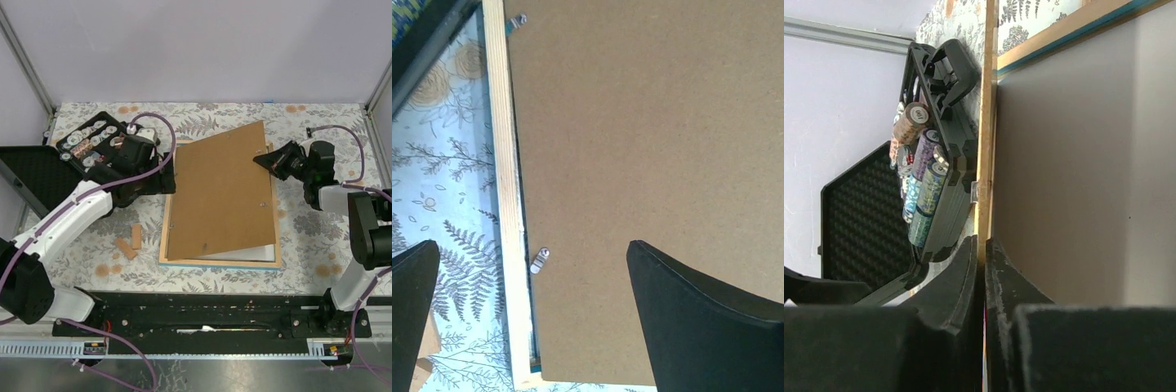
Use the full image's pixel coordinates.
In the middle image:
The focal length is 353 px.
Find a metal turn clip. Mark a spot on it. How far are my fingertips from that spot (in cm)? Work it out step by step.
Where the fingertips would meet: pixel (534, 244), depth ≈ 14.9 cm
Metal turn clip: pixel (541, 260), depth ≈ 28.3 cm
Forward = object depth - fingertip depth = 28.3 - 14.9 = 13.4 cm
Right of the fingertips ≈ 0.3 cm
Down from the fingertips ≈ 3.0 cm
Distance = √(forward² + right² + down²) = √(13.4² + 0.3² + 3.0²) = 13.7 cm
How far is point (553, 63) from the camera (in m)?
0.260
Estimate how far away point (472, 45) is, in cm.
26.8
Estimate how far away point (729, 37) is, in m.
0.244
